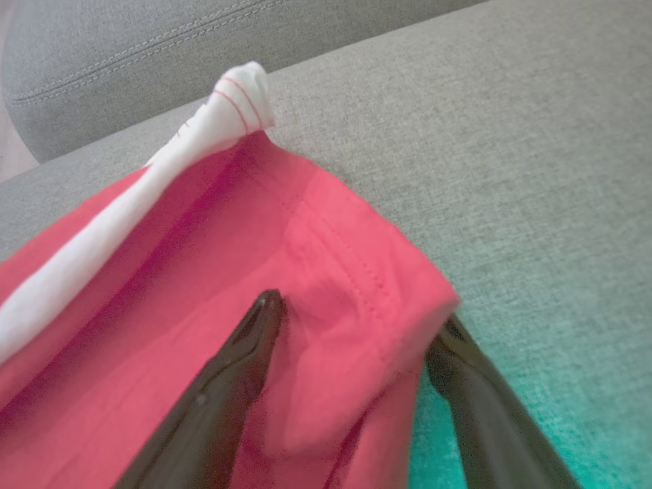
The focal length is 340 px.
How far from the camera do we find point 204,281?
0.383 feet

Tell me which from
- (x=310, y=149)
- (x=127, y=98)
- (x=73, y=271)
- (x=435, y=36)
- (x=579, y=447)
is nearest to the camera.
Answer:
(x=579, y=447)

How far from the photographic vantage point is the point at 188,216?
4.82 inches

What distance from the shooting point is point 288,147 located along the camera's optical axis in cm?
14.2

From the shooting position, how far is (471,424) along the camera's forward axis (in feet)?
0.21

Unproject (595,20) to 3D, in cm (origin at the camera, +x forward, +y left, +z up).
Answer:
(14.1, -11.7, 9.8)

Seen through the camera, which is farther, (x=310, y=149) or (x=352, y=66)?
(x=352, y=66)

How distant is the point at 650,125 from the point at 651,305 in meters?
0.07

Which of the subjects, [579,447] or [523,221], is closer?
[579,447]

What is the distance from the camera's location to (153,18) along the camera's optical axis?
0.28 meters

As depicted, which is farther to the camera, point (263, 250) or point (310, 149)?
point (310, 149)

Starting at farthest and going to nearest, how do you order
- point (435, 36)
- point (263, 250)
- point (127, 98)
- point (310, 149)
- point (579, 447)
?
point (127, 98) > point (435, 36) > point (310, 149) > point (263, 250) > point (579, 447)

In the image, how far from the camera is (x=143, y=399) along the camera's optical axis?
9.9 centimetres

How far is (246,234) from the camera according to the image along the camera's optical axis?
0.12 meters

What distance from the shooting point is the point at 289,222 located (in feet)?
0.38

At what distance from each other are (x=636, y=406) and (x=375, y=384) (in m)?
0.07

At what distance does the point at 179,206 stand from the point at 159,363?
0.05 m

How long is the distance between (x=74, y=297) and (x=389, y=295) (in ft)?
0.30

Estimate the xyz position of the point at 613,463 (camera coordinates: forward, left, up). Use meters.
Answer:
(0.070, -0.068, -0.052)

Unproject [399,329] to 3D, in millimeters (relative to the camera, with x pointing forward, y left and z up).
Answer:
(81, -18, -21)

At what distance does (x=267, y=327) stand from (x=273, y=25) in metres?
0.27

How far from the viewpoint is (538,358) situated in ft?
0.27

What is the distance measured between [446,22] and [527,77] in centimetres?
6.6
